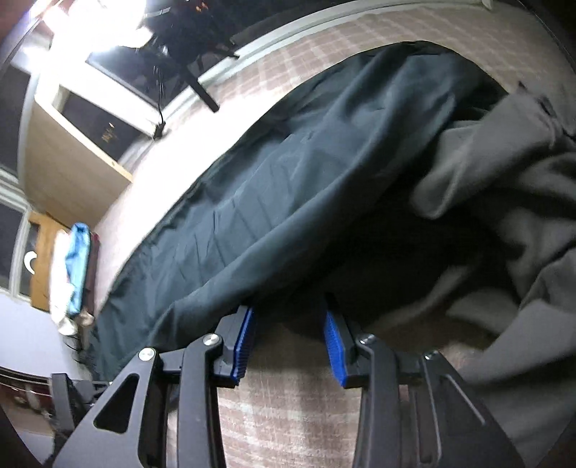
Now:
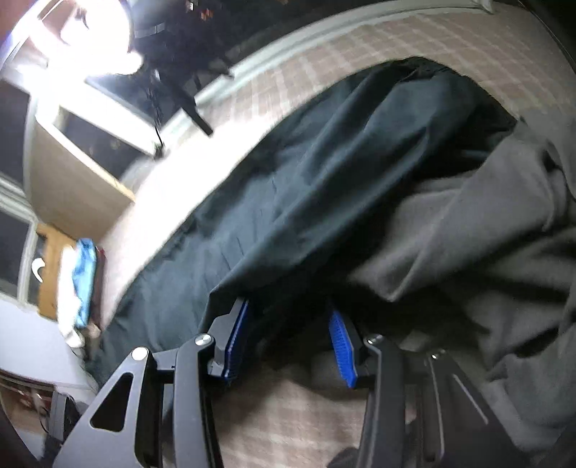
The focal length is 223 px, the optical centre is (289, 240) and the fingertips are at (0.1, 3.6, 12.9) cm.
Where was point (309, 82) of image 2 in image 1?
[317, 60]
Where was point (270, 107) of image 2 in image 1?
[279, 82]
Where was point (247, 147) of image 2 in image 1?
[255, 119]
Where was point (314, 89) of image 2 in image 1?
[324, 66]
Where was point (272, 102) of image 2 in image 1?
[281, 78]
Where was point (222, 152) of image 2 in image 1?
[228, 125]
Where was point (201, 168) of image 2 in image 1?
[205, 142]
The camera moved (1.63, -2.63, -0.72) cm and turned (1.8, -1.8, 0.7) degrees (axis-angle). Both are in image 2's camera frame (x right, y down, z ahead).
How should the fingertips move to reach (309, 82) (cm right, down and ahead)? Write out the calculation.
In image 1: (317, 60)
Lens distortion: too large to triangulate
Estimated depth: about 23.7 cm
Right of the camera: about 2.6 cm
Down from the camera: about -20.6 cm
From the fingertips = (right, down, depth) - fingertips = (2.6, -20.6, 23.7) - (0.1, 3.6, 12.9) = (2.5, -24.2, 10.8) cm
Is that point where the fingertips would close? no
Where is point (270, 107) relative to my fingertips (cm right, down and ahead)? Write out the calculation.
In image 1: (279, 82)
Lens distortion: too large to triangulate
Estimated depth: about 25.8 cm
Right of the camera: about -2.5 cm
Down from the camera: about -17.7 cm
From the fingertips = (right, down, depth) - fingertips = (-2.5, -17.7, 25.8) - (0.1, 3.6, 12.9) = (-2.6, -21.3, 12.9) cm
Is that point where the fingertips would close? no
